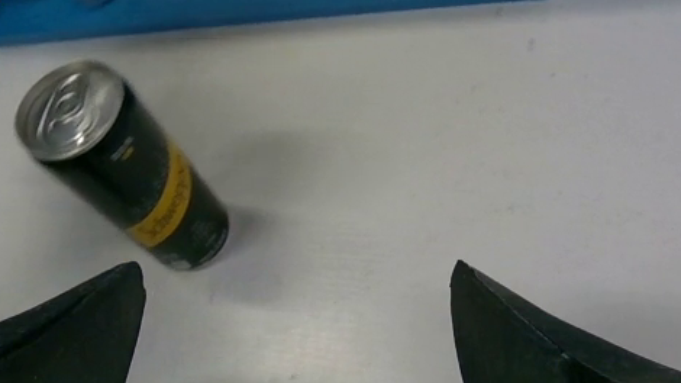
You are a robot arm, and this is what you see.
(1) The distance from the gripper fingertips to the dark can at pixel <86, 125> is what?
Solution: 0.149 m
